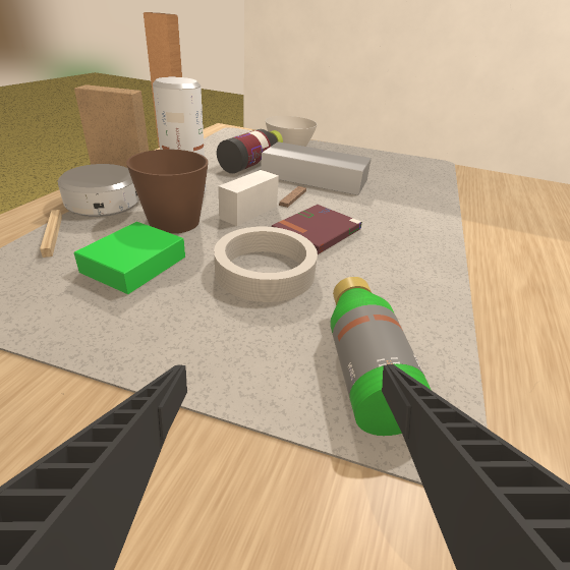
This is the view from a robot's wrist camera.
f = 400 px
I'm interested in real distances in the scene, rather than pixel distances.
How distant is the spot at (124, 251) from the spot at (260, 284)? 13 cm
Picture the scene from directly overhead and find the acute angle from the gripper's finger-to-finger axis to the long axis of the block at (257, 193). 54°
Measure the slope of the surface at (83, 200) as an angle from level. 90°
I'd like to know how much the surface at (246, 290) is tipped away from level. 90°
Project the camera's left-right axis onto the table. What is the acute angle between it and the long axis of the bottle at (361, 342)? 85°
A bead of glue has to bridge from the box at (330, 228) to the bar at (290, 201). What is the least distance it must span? 3 cm
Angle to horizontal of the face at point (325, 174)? 90°
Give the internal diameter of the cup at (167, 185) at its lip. 8 cm
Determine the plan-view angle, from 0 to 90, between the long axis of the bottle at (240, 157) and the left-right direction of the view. 58°
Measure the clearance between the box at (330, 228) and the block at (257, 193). 4 cm
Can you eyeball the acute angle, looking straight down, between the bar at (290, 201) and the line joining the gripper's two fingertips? 65°
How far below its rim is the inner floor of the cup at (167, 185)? 7 cm
